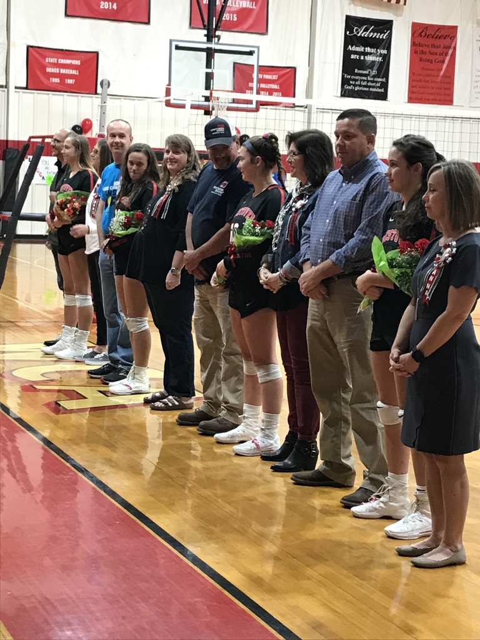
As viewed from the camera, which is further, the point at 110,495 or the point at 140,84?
the point at 140,84

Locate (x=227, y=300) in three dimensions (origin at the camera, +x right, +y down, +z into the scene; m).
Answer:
(-0.07, -0.11, 4.67)

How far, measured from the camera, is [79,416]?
5.03 meters

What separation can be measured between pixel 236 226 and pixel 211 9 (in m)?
12.5

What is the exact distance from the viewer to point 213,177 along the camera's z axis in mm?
4688

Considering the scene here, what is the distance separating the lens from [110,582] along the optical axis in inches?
110

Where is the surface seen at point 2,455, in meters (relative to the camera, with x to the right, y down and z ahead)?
(-1.20, 0.68, 4.20)

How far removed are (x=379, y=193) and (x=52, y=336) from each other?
485cm

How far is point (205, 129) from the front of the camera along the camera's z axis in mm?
4641

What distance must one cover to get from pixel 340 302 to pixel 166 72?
14409 millimetres

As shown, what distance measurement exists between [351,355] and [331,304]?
24cm

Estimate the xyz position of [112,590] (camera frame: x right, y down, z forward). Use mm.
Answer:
(-418, 885, 2732)

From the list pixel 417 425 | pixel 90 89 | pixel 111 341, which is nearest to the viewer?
pixel 417 425

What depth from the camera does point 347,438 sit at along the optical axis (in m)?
3.90

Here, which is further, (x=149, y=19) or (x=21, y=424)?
(x=149, y=19)

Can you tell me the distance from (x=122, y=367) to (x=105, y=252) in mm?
944

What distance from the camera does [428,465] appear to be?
300 centimetres

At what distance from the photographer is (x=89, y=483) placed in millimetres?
3822

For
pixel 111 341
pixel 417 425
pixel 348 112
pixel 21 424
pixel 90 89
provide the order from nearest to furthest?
1. pixel 417 425
2. pixel 348 112
3. pixel 21 424
4. pixel 111 341
5. pixel 90 89

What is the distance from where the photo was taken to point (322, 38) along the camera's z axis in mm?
17422

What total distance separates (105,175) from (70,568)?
3.63m

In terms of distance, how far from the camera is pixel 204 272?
4.77m
